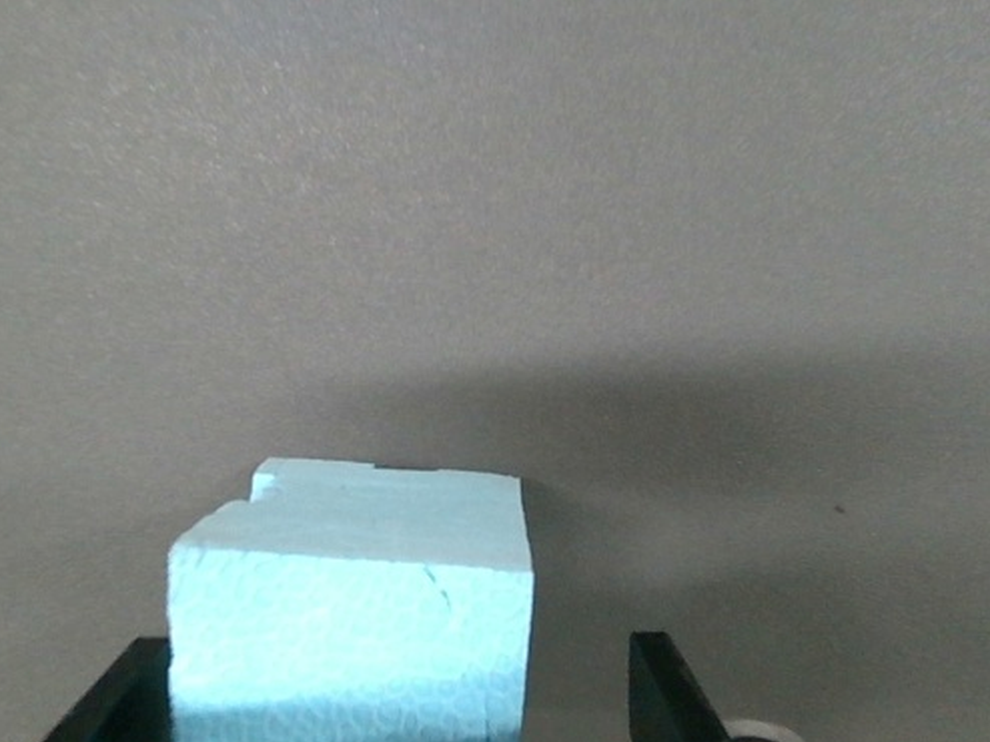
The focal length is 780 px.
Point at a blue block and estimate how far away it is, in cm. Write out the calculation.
Position in the image: (349, 608)
Opposite edges: (173, 661), (526, 661)
Size in the image = 526 - 173 = 353 px
Physical size ≈ 5.3 cm
Depth = focal length · physical size / size in the image = 780 · 5.3 / 353 = 11.7 cm
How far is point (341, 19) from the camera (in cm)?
16.7
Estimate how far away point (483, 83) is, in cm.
16.8
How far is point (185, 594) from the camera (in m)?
0.12
